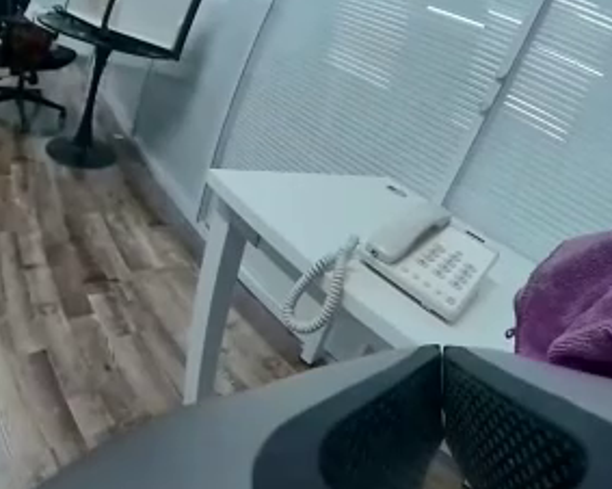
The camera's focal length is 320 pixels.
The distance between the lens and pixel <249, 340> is 133cm.
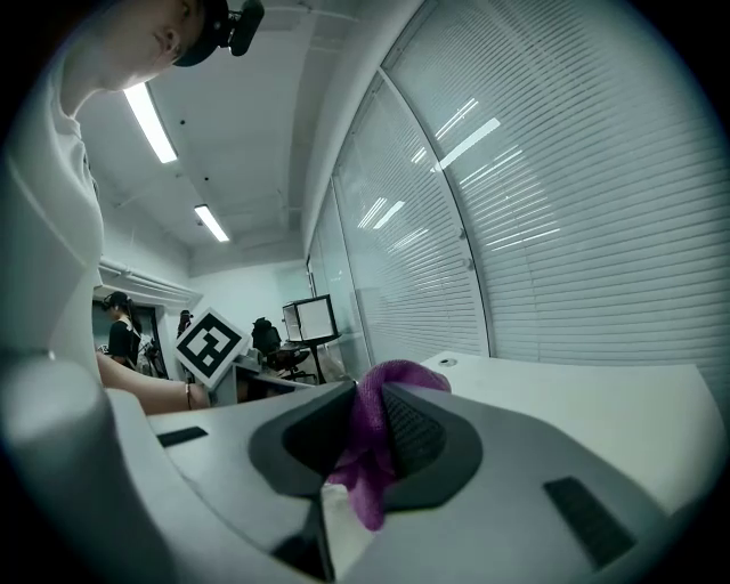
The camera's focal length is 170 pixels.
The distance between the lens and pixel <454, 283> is 61cm.
